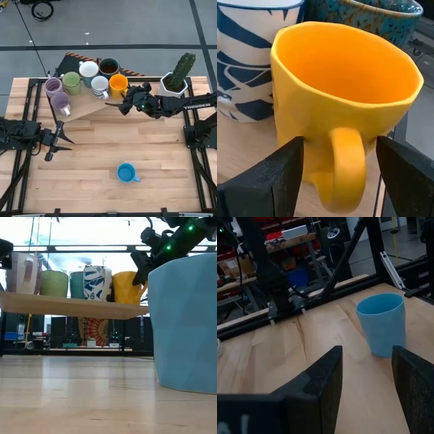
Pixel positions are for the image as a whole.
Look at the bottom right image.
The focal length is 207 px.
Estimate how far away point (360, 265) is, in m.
3.422
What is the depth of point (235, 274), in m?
2.766
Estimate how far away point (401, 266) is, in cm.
79.3
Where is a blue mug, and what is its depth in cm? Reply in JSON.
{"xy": [381, 323], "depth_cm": 34.5}
